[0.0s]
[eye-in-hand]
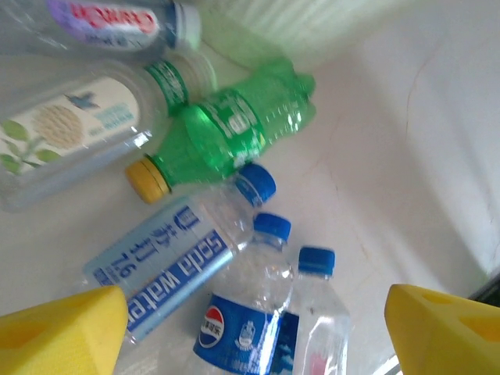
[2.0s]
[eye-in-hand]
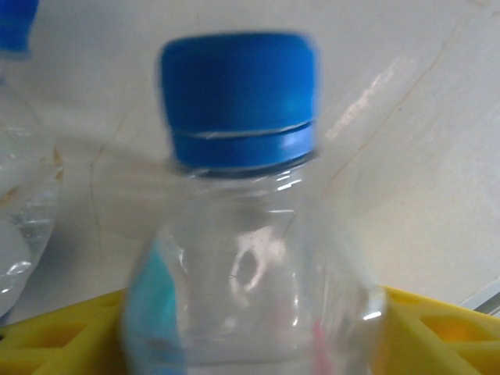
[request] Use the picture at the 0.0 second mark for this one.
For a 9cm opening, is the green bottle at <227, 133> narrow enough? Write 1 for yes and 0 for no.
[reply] 1
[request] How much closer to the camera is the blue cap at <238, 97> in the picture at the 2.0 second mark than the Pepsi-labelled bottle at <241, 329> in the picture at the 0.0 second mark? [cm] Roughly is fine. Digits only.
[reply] 13
